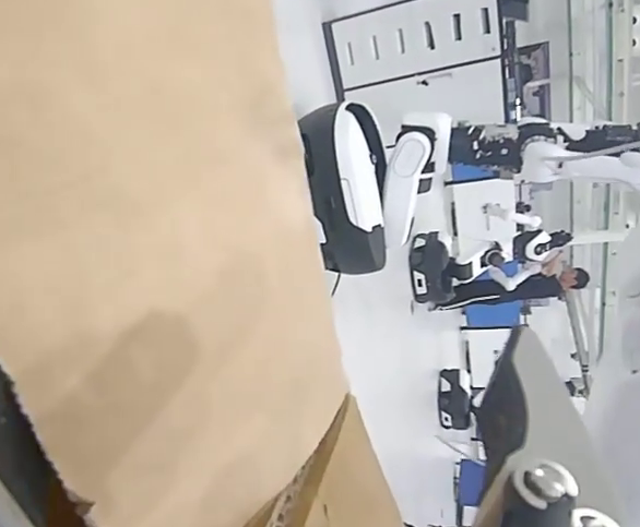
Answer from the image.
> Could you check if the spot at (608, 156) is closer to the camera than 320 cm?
yes
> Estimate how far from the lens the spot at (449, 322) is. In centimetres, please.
609.6
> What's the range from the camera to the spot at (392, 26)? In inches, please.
112.5
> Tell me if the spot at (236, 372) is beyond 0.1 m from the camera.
yes
